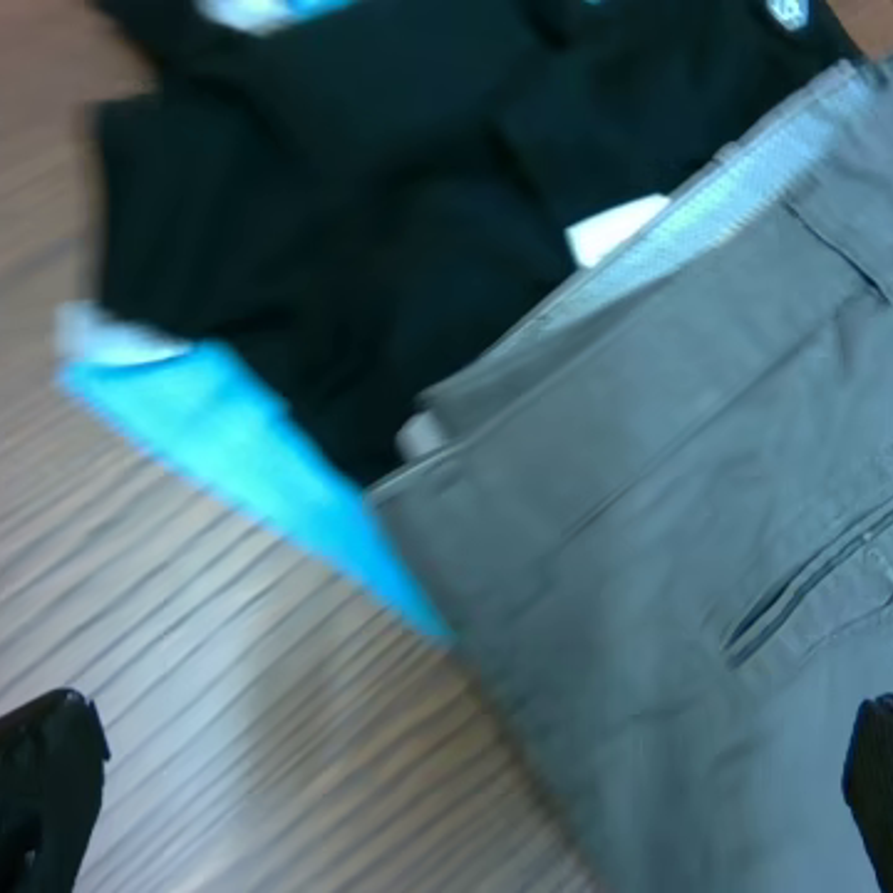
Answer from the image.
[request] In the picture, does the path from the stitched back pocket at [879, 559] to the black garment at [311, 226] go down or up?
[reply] up
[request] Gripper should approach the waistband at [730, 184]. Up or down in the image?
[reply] up
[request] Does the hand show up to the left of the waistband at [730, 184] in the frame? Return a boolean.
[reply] true
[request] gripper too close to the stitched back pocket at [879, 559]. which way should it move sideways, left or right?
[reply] left
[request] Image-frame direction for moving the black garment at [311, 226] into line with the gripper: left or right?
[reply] right
